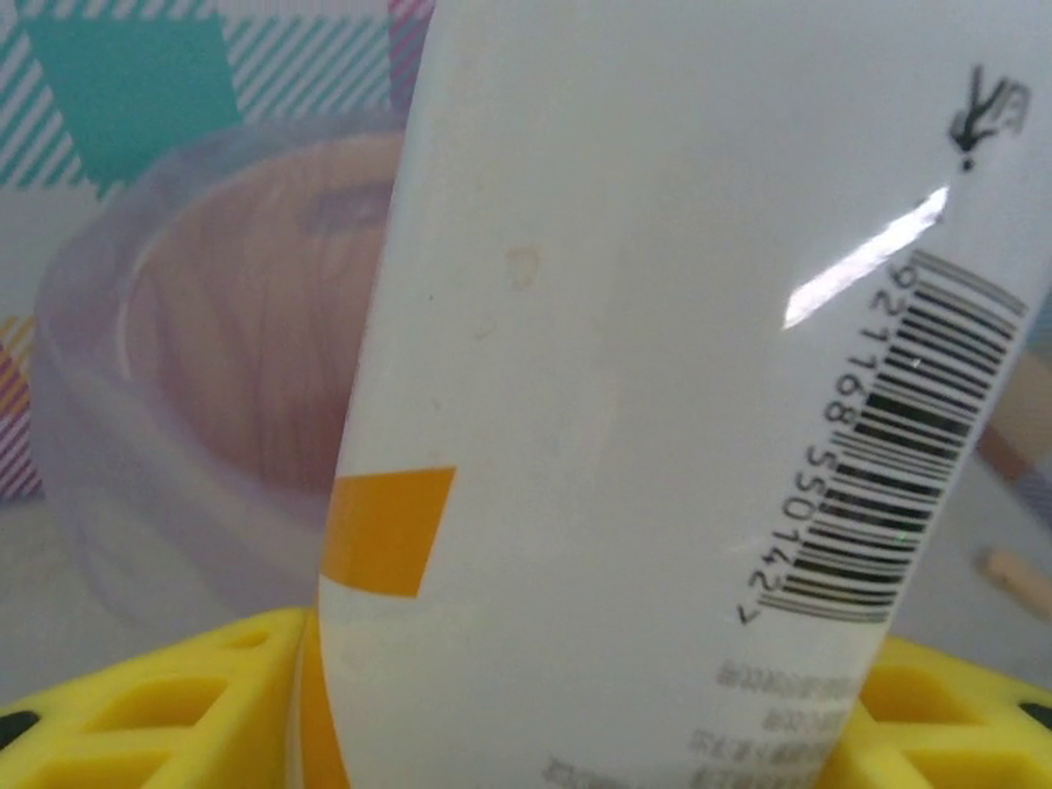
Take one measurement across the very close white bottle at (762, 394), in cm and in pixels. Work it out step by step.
Physical span: about 6.2 cm
Opposite edges: (354, 394), (998, 394)
Span in pixels = 998 - 354 = 644 px
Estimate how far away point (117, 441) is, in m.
0.196
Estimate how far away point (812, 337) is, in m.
0.052
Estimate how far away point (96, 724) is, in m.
0.064
